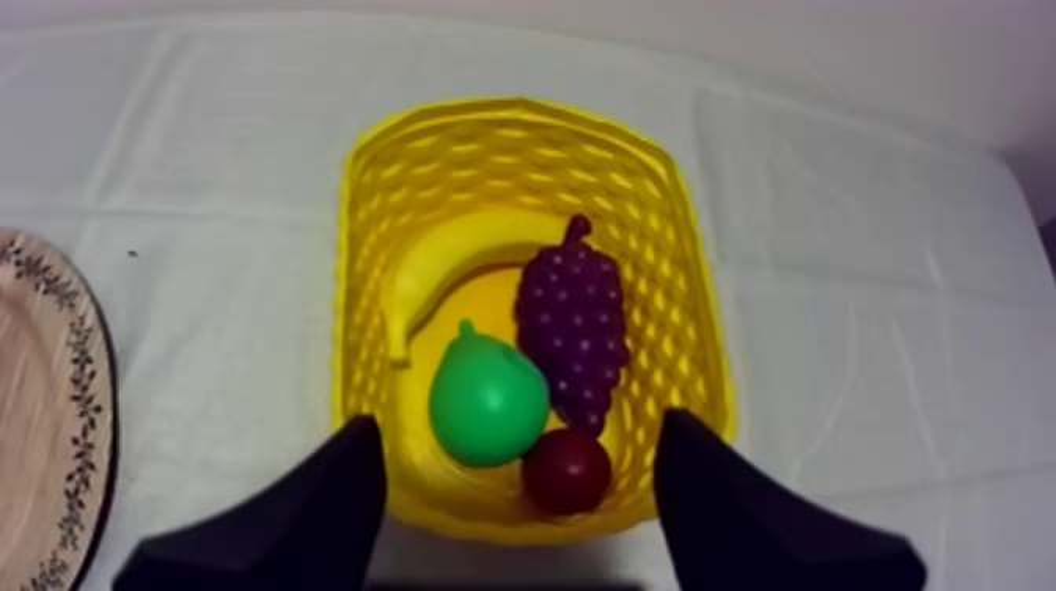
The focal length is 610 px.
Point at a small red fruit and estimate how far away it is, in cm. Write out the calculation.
Pixel: (566, 469)
Edges: (522, 471), (612, 471)
Span in pixels = 612 - 522 = 90 px
True span ≈ 4.7 cm
Distance = focal length × true span / span in pixels = 610 × 4.7 / 90 = 31.9 cm
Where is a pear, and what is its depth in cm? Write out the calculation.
Pixel: (487, 400)
Edges: (452, 457), (519, 349)
Span in pixels = √((519 - 452)² + (457 - 349)²) = 127 px
True span ≈ 6.5 cm
Distance = focal length × true span / span in pixels = 610 × 6.5 / 127 = 31.2 cm
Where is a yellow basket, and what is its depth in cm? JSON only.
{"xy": [519, 118], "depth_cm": 32.1}
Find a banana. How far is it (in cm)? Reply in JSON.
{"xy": [431, 258], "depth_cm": 33.8}
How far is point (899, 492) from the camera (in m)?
0.375
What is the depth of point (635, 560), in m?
0.326
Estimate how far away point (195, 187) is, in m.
0.368
